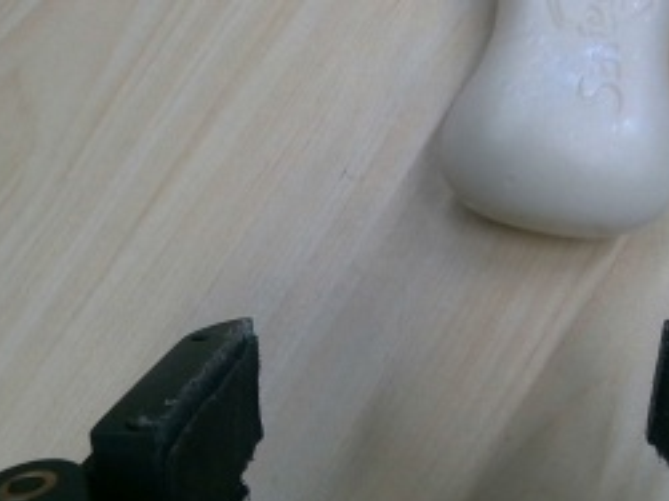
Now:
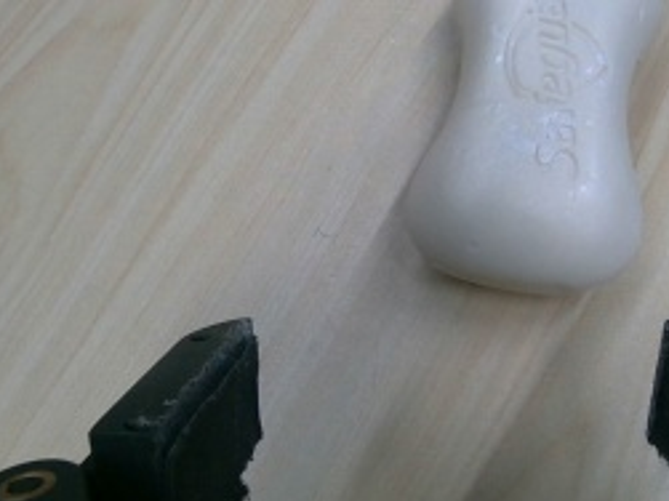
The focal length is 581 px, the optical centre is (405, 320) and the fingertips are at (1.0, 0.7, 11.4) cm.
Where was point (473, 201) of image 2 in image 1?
[512, 133]
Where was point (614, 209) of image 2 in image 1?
[658, 145]
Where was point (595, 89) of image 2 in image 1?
[640, 23]
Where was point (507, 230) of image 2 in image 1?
[547, 164]
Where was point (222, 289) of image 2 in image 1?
[245, 229]
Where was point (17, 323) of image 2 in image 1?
[32, 261]
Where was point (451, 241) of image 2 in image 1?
[487, 176]
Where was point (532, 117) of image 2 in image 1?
[576, 50]
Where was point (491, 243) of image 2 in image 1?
[530, 178]
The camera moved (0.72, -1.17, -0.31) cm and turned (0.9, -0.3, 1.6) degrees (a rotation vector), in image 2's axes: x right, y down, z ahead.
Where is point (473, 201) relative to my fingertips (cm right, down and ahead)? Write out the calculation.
Same point in image 1: (512, 133)
Lens distortion: small
Without the rotation = (512, 133) rotated by (-0.9, 0.3, -1.6) degrees = (509, 140)
Shift in y = 140 - 201 = -61 px
Pixels from centre = 140 - 320 = -180 px
Depth = (focal length × move down - pixels from centre × move ahead) / shift = (581 × (-1.17) - (-180) × (-0.31)) / (-61) = (-679.77 - 55.8) / (-61) = -735.57 / (-61) = 12.1 cm
Right of the camera = (x - centre x) × depth / focal length = (473 - 405) × 12.1 / 581 = 1.4 cm
Down from the camera = (y - centre y) × depth / focal length = (201 - 320) × 12.1 / 581 = -2.5 cm
Offset = (right, down, depth) - fingertips = (1.4, -2.5, 12.1) - (1.0, 0.7, 11.4) = (0.4, -3.2, 0.7) cm
Between the fingers? no
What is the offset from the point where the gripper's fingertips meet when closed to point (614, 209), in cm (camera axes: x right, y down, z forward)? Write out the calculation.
Same point in image 1: (658, 145)
Lens distortion: small
Without the rotation = (658, 145) rotated by (-0.9, 0.3, -1.6) degrees = (656, 148)
Shift in y = 148 - 209 = -61 px
Pixels from centre = 148 - 320 = -172 px
Depth = (focal length × move down - pixels from centre × move ahead) / shift = (581 × (-1.17) - (-172) × (-0.31)) / (-61) = (-679.77 - 53.32) / (-61) = -733.09 / (-61) = 12.0 cm
Right of the camera = (x - centre x) × depth / focal length = (614 - 405) × 12.0 / 581 = 4.3 cm
Down from the camera = (y - centre y) × depth / focal length = (209 - 320) × 12.0 / 581 = -2.3 cm
Offset = (right, down, depth) - fingertips = (4.3, -2.3, 12.0) - (1.0, 0.7, 11.4) = (3.3, -3.0, 0.6) cm
Between the fingers? no
